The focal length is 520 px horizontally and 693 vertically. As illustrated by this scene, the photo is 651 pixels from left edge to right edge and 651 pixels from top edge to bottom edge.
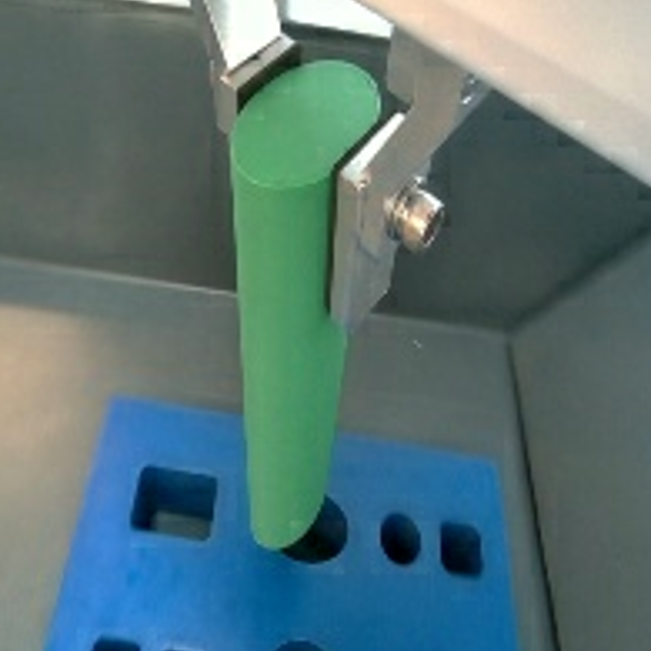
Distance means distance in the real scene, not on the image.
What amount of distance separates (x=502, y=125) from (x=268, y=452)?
0.834 ft

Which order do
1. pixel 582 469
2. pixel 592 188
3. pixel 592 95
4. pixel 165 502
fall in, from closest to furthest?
1. pixel 592 95
2. pixel 165 502
3. pixel 582 469
4. pixel 592 188

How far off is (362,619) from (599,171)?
268 millimetres

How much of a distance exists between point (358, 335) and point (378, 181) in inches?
11.65

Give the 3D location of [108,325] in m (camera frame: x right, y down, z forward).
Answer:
(-0.162, 0.000, 0.377)

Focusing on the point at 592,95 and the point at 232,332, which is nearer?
the point at 592,95

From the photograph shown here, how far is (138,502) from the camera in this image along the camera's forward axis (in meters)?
0.279

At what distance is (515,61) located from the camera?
0.076 metres

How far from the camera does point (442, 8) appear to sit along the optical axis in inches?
3.10

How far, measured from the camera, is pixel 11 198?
36.8cm

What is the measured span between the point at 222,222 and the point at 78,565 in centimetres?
20.4

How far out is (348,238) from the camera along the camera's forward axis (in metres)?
0.117

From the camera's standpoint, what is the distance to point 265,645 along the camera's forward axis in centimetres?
24.5

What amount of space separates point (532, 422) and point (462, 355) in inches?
2.47

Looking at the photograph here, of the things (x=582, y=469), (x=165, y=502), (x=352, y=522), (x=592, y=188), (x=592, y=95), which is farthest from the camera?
(x=592, y=188)

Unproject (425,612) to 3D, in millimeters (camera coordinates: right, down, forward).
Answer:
(51, 110, 265)

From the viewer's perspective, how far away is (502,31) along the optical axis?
75 mm

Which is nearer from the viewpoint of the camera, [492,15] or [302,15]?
[492,15]

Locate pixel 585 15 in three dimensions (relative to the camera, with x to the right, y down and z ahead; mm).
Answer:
(32, -29, 68)

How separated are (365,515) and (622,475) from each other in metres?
0.162

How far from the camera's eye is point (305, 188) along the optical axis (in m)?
0.111

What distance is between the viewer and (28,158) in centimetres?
35.3
